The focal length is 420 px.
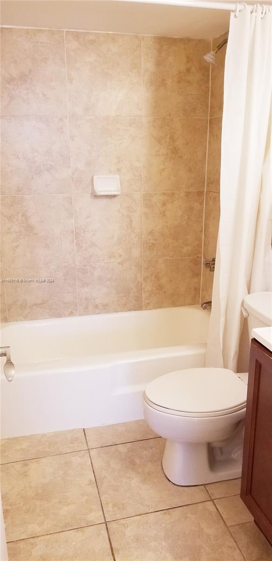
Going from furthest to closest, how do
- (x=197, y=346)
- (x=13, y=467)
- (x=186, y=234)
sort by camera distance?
(x=186, y=234)
(x=197, y=346)
(x=13, y=467)

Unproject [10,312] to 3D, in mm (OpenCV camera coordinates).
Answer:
(-801, 204, 2705)

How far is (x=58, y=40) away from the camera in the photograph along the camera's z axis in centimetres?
235

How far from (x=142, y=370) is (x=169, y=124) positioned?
149cm

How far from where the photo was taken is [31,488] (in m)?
1.86

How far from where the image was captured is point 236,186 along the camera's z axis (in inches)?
81.0

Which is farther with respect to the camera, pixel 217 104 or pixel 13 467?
pixel 217 104

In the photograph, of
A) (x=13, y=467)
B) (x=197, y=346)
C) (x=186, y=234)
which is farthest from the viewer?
(x=186, y=234)

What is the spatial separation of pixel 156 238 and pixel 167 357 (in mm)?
851

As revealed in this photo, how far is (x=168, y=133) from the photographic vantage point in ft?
8.66

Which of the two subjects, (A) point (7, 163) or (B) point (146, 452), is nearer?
(B) point (146, 452)

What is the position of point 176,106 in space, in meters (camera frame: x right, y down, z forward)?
(0.25, -1.06, 2.60)

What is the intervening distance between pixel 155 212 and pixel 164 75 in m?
0.81

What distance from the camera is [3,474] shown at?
194cm

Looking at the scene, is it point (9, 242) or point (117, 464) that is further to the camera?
point (9, 242)

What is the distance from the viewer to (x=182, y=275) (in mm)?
2928

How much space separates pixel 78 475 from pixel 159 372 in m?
0.68

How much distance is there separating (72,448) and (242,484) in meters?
0.89

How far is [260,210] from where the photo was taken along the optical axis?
2084 mm

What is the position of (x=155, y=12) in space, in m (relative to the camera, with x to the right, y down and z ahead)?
(0.09, -1.32, 2.09)

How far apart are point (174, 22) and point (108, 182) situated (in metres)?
0.92

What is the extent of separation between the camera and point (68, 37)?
2352 millimetres

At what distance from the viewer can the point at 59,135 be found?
98.0 inches
